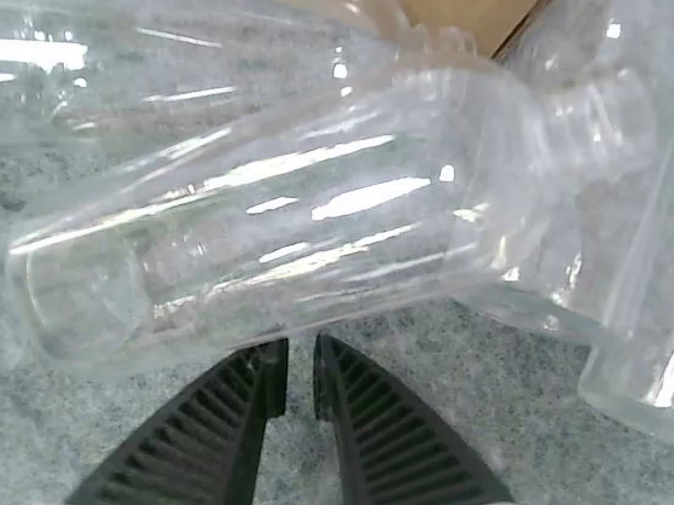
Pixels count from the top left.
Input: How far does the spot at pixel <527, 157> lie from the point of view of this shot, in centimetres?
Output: About 14.0 cm.
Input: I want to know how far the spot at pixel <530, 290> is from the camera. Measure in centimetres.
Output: The depth is 14.2 cm.
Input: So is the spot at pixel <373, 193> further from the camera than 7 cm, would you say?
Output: yes
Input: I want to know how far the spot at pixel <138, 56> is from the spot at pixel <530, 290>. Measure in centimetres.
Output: Close to 11.9 cm.
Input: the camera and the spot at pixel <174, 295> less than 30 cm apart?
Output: yes
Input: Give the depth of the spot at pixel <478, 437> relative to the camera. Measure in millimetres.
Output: It's about 138 mm away.
